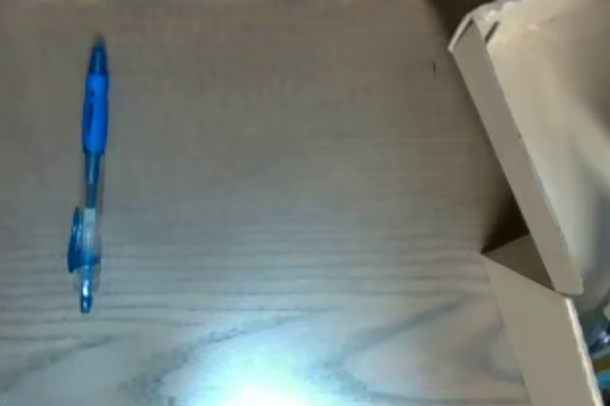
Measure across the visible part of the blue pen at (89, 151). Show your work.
True size ≈ 14.5 cm
Opposite edges: (81, 311), (95, 42)
Size in the image = sqrt((95 - 81)^2 + (311 - 42)^2) = 269 px
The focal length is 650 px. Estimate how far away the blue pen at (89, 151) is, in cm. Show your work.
Distance = focal length * true size / size in the image = 650 * 14.5 / 269 = 35.0 cm
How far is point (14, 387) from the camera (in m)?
0.353
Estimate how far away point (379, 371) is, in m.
0.410
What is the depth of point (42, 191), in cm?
34.1
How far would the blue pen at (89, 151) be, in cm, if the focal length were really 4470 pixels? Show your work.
Distance = focal length * true size / size in the image = 4470 * 14.5 / 269 = 240.9 cm
